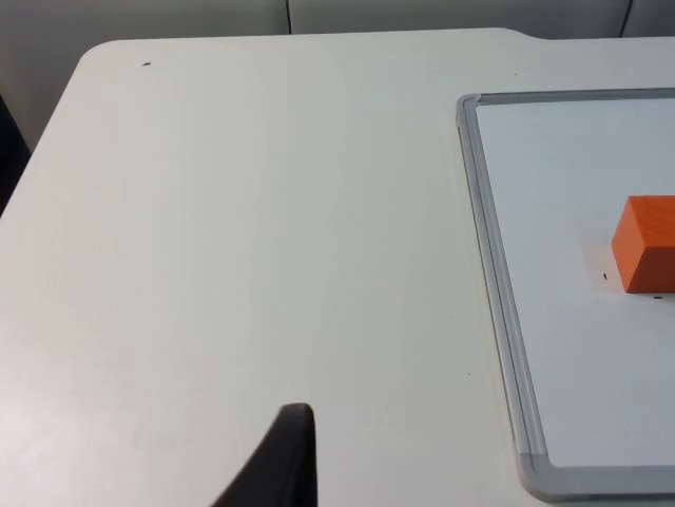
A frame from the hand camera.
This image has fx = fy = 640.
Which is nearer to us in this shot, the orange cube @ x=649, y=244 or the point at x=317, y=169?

orange cube @ x=649, y=244

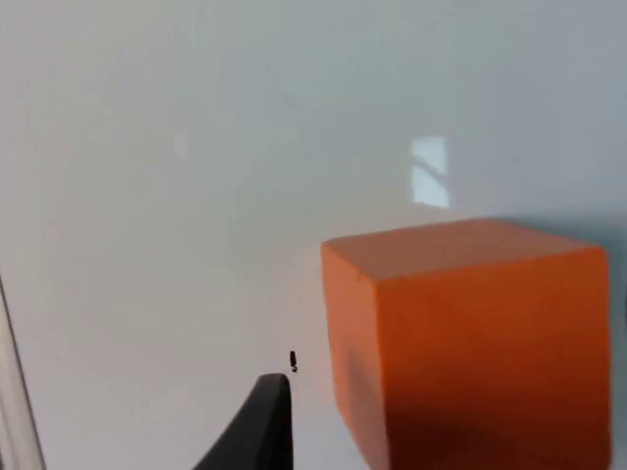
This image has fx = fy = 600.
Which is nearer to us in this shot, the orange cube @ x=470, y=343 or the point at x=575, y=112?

orange cube @ x=470, y=343

